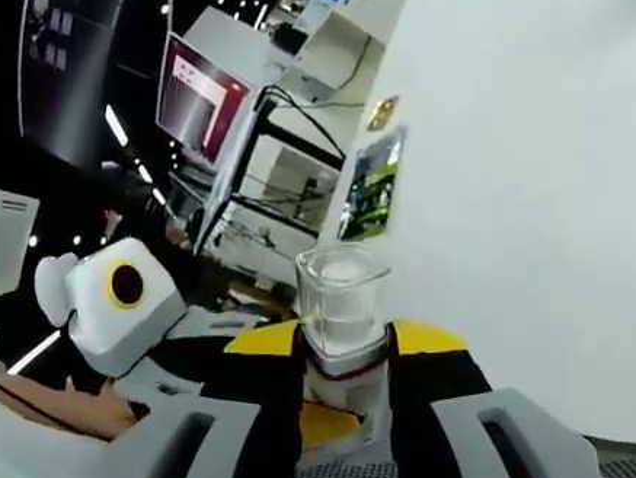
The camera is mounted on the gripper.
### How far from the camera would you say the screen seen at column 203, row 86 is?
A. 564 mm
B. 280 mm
A

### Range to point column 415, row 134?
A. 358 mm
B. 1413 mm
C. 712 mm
A

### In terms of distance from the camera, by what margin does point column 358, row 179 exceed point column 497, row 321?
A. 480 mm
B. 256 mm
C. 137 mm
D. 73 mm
B

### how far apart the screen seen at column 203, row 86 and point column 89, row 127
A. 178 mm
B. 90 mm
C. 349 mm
C

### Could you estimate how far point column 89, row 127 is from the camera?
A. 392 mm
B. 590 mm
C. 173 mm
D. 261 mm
B

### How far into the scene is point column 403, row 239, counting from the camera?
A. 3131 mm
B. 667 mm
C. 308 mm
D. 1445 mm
C

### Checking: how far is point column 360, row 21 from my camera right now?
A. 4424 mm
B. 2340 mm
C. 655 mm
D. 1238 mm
B

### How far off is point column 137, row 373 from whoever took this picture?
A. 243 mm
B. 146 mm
B

